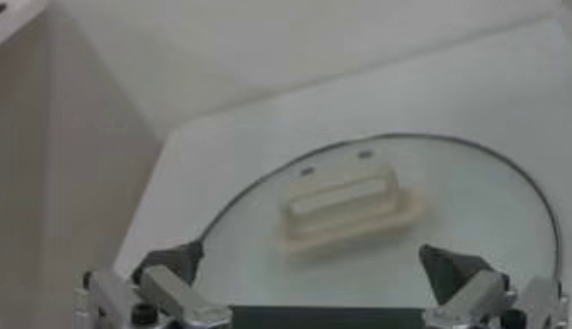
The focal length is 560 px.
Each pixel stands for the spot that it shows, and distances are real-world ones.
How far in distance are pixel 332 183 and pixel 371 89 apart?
0.24 meters

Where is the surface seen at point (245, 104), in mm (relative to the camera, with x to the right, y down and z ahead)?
(-49, -74, 687)

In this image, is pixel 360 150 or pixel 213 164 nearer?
pixel 360 150

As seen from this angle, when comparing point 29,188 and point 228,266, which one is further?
point 29,188

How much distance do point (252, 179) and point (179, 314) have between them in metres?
0.39

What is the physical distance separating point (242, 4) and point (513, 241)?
0.40 m

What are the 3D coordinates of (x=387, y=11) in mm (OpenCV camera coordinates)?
(115, -174, 623)

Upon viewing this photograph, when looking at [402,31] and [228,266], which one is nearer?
[228,266]

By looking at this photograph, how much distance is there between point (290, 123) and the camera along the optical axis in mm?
613

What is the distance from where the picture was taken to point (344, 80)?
650mm

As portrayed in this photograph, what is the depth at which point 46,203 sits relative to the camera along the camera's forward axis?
805 millimetres

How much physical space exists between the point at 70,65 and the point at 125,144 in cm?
12.3

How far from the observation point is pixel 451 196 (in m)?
0.43

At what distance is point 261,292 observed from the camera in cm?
42.1

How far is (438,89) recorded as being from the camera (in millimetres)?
567

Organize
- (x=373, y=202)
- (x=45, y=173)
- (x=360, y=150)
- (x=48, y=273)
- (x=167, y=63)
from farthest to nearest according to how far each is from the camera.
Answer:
(x=48, y=273), (x=45, y=173), (x=167, y=63), (x=360, y=150), (x=373, y=202)

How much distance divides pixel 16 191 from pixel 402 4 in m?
0.58

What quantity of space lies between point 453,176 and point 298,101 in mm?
245

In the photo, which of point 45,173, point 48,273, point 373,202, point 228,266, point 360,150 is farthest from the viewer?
point 48,273

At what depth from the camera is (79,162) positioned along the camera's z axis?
2.505ft

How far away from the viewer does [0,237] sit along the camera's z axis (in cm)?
84.3

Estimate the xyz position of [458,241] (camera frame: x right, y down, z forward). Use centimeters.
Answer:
(12.2, 5.3, 39.8)

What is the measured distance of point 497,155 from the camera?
1.484 feet
